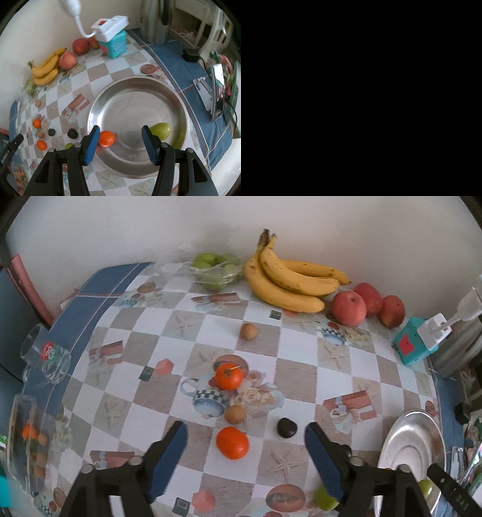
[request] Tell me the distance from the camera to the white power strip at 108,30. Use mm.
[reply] ~184 mm
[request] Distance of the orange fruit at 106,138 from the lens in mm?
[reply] ~182 mm
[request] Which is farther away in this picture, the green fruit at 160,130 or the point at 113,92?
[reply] the point at 113,92
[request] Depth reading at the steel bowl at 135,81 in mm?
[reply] ~225 mm
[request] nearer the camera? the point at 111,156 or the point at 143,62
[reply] the point at 111,156
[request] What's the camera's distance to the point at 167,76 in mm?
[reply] ~244 mm
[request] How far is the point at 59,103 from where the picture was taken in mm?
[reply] ~263 mm
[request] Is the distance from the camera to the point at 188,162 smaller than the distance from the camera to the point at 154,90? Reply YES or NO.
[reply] YES
